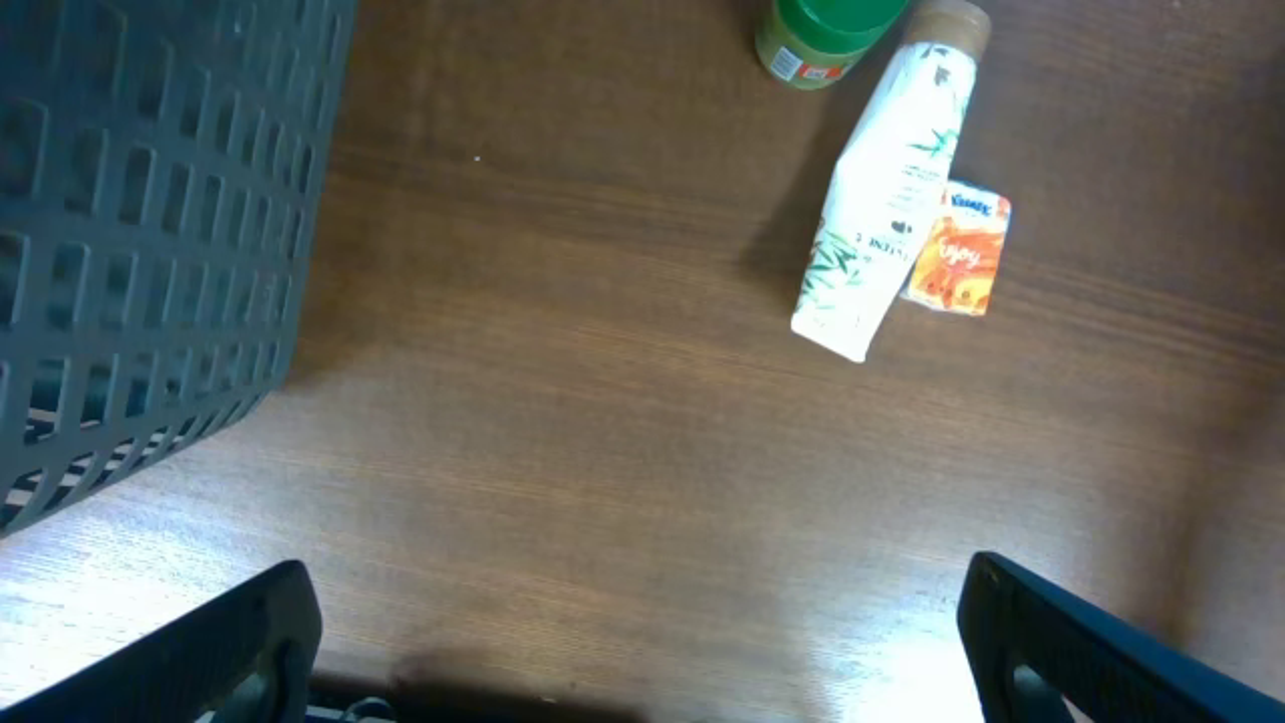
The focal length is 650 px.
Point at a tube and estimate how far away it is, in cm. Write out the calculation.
Position in the image: (898, 151)
Endpoints: (839, 158), (942, 192)
Apparent size = sqrt((942 - 839)**2 + (192 - 158)**2) = 108 px
Real size ~ 6.4 cm
Distance = focal length * real size / apparent size = 650 * 6.4 / 108 = 38.5 cm
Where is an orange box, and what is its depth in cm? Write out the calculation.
Position in the image: (956, 268)
Endpoints: (940, 311), (983, 192)
Apparent size = sqrt((983 - 940)**2 + (311 - 192)**2) = 127 px
Real size ~ 7.8 cm
Distance = focal length * real size / apparent size = 650 * 7.8 / 127 = 39.9 cm
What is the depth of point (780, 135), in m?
0.417
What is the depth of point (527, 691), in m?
0.428
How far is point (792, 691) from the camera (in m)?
0.436
